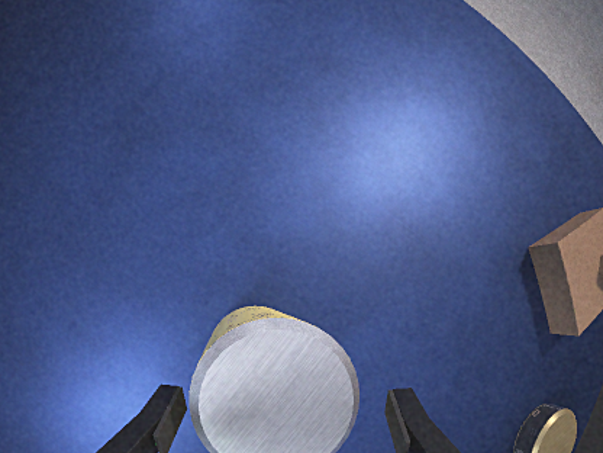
Q1. Operator check: the box at (574, 272) left or right of TCP?
A1. Right.

Q2. To center the gripper's aim on the can at (273, 394), which vertical direction in the camera picture?
A2. Up.

Q3. Relative to my gripper, is the can at (544, 442) on the left or the right?
A3. Right.

Q4. how far do the fingers have to go forward to get to the box at (574, 272)
A4. 134 mm.

Q5. How far vertically does the can at (544, 442) sit from the gripper's forward line, in the gripper's own frame?
A5. 140 mm down.

Q6. Is point (499, 307) still farther away than 200 mm along the line the tool tip is pointing?
A6. No.

Q7. How far in front of the tool tip does the can at (544, 442) sit along the tool axis, ignoring sideways offset?
A7. 74 mm.

Q8. gripper pushed 40 mm where it points... still short of point (179, 302)?
A8. Yes.

